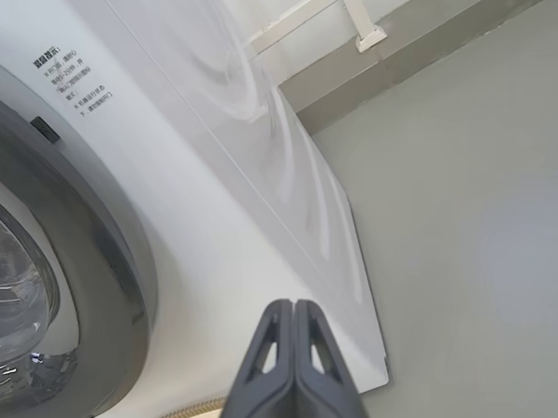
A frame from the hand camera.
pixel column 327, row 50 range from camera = 112 centimeters.
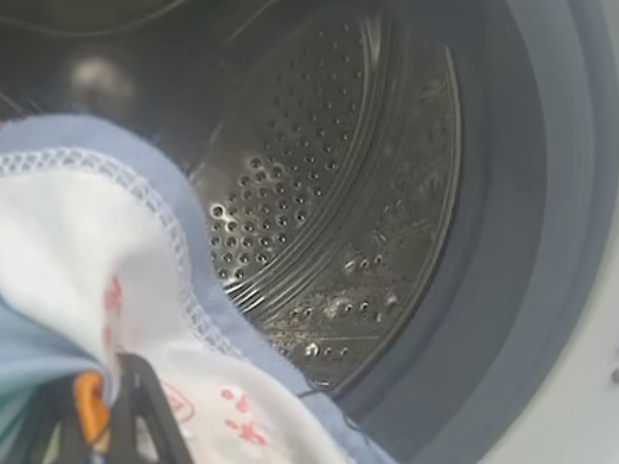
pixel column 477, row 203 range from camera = 30 centimeters.
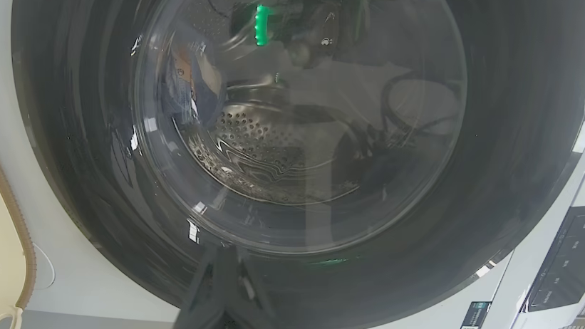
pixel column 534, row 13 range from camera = 27 centimeters.
